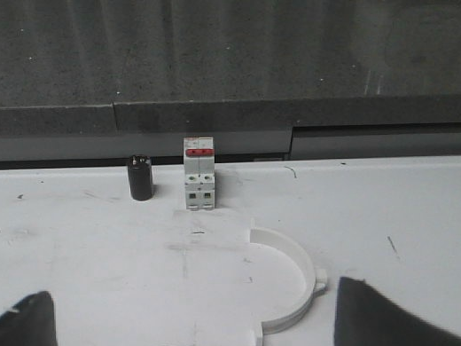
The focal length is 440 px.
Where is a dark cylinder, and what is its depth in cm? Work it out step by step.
Pixel: (138, 164)
Opposite edges: (138, 155), (142, 200)
Span in pixels = sqrt((142 - 138)^2 + (200 - 155)^2) = 45 px
Physical span ≈ 5.7 cm
Distance from the camera = focal length * physical span / span in pixels = 440 * 5.7 / 45 = 55.7 cm
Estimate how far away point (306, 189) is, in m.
0.546
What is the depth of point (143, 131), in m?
0.553
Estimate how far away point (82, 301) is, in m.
0.430
